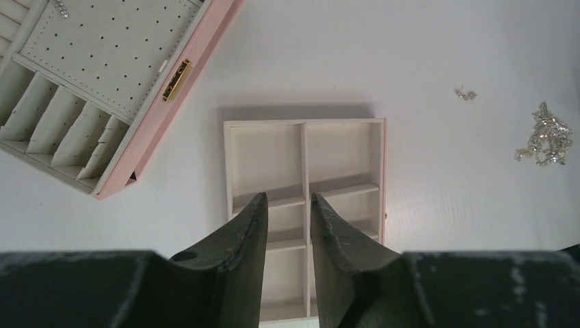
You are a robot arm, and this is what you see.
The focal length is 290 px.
Determine the axial distance between the fingertips and the pink jewelry box @ (x=101, y=67). Measure in inches. Leave out the unit.
Answer: 4.7
left or right of the gripper, the pink jewelry box @ (x=101, y=67)?
Answer: left
